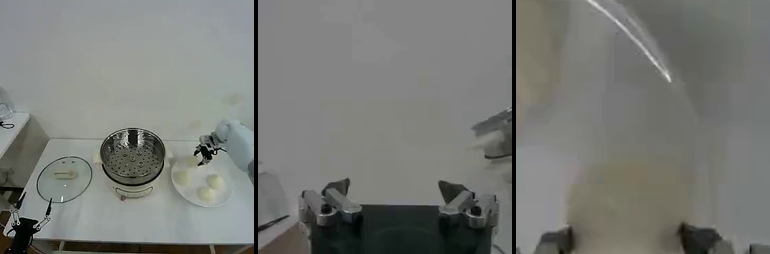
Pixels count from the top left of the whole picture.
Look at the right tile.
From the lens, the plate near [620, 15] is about 0.258 m away.
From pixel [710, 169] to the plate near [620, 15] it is 0.118 m.
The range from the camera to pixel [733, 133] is 0.293 m.
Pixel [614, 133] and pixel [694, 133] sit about 0.053 m from each other.
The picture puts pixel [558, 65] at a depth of 0.247 m.
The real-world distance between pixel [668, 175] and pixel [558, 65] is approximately 0.093 m.
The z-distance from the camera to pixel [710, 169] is 0.286 m.
